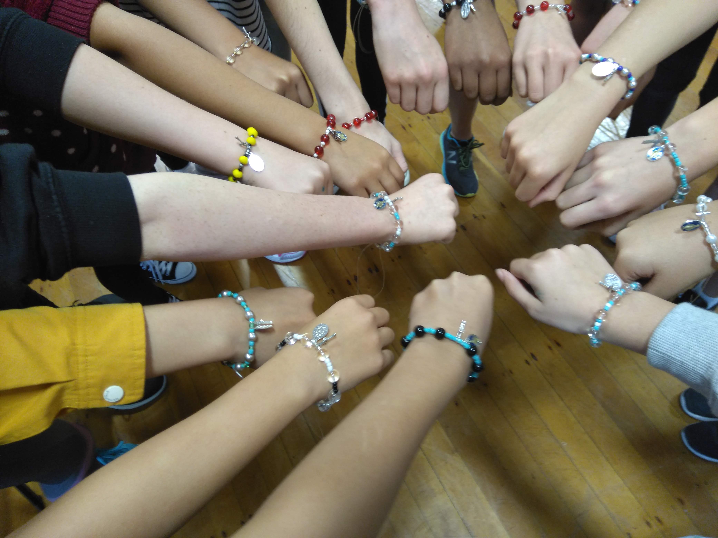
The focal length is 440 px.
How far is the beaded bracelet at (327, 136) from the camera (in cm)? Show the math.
Endpoints: (333, 114), (316, 158)
Real size: about 5.1 cm
Size in pixels = sqrt((333 - 316)^2 + (158 - 114)^2) = 47 px
Distance = focal length * real size / size in pixels = 440 * 5.1 / 47 = 47.7 cm
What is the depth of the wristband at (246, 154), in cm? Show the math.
Endpoints: (254, 128), (233, 181)
Real size: about 5.5 cm
Size in pixels = sqrt((254 - 233)^2 + (181 - 128)^2) = 57 px
Distance = focal length * real size / size in pixels = 440 * 5.5 / 57 = 42.5 cm
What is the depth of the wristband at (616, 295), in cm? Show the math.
Endpoints: (638, 282), (591, 346)
Real size: about 7.4 cm
Size in pixels = sqrt((638 - 591)^2 + (346 - 282)^2) = 79 px
Distance = focal length * real size / size in pixels = 440 * 7.4 / 79 = 41.2 cm
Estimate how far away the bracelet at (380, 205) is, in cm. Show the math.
Endpoints: (382, 191), (388, 251)
Real size: about 6.6 cm
Size in pixels = sqrt((388 - 382)^2 + (251 - 191)^2) = 60 px
Distance = focal length * real size / size in pixels = 440 * 6.6 / 60 = 48.4 cm
